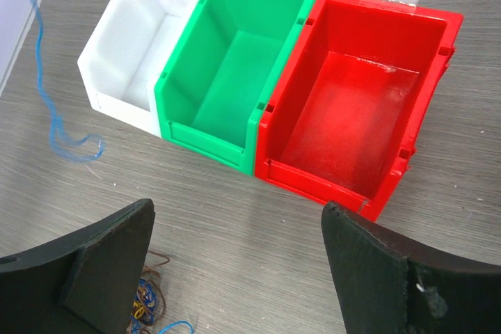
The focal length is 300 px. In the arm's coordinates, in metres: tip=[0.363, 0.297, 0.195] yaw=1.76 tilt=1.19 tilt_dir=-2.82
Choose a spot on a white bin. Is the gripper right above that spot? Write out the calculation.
White bin: at (141, 24)
Where the gripper would land: (290, 235)
Error right in the image ≈ -0.177 m
Error up in the image ≈ 0.276 m
Image right, in the arm's axes = (cos(yaw), sin(yaw)) = (cos(1.76), sin(1.76)) = (-0.188, 0.982)
Image up, in the arm's axes = (-sin(yaw), cos(yaw)) = (-0.982, -0.188)
Move = error right × image right + error up × image up = -0.177 × (-0.188, 0.982) + 0.276 × (-0.982, -0.188) = (-0.238, -0.226) m
Goal = tip + move = (0.363, 0.297) + (-0.238, -0.226) = (0.125, 0.071) m
Length of the move = √((-0.238)² + (-0.226)²) = 0.328 m
Lined up (within 0.02 m)? 0.328 ≥ 0.02, so no
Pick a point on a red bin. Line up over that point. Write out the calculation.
Red bin: at (344, 114)
Where the gripper would land: (290, 235)
Error right in the image ≈ 0.065 m
Error up in the image ≈ 0.125 m
Image right, in the arm's axes = (cos(yaw), sin(yaw)) = (cos(1.76), sin(1.76)) = (-0.188, 0.982)
Image up, in the arm's axes = (-sin(yaw), cos(yaw)) = (-0.982, -0.188)
Move = error right × image right + error up × image up = 0.065 × (-0.188, 0.982) + 0.125 × (-0.982, -0.188) = (-0.135, 0.040) m
Goal = tip + move = (0.363, 0.297) + (-0.135, 0.040) = (0.228, 0.337) m
Length of the move = √((-0.135)² + 0.040²) = 0.141 m
Lined up already (within 0.02 m)? 0.141 ≥ 0.02, so no
